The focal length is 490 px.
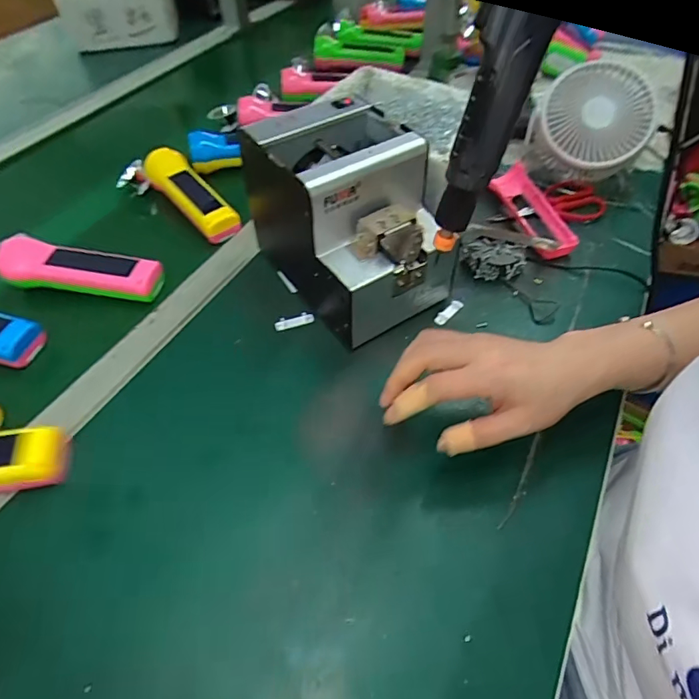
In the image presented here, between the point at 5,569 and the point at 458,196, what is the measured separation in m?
0.413

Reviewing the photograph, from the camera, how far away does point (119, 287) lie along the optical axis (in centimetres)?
49.2

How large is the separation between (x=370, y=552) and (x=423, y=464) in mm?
78

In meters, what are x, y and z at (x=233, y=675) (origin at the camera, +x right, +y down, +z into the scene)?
(-0.073, 0.204, 0.307)

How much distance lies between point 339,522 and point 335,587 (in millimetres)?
44

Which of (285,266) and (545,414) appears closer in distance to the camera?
(545,414)

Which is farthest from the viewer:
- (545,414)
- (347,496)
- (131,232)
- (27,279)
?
(131,232)

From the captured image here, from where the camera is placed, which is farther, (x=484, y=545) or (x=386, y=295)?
(x=386, y=295)

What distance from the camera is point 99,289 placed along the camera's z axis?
49.9 centimetres

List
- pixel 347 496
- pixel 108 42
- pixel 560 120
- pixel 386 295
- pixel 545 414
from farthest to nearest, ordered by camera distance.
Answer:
1. pixel 108 42
2. pixel 560 120
3. pixel 386 295
4. pixel 347 496
5. pixel 545 414

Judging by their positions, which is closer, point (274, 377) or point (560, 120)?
point (274, 377)

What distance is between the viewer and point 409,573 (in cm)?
33.9

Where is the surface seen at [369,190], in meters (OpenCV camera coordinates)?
(0.017, -0.134, 0.411)

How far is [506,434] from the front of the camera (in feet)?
1.112

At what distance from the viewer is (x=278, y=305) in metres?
0.502

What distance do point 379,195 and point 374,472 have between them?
0.769ft

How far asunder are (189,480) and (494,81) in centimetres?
35.2

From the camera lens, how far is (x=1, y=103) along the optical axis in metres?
0.912

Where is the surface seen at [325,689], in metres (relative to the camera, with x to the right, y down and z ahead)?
(-0.015, 0.206, 0.297)

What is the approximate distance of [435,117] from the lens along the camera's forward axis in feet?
1.764

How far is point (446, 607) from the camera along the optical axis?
1.062 feet

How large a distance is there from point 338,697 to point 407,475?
5.93 inches

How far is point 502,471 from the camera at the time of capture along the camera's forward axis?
0.384 meters
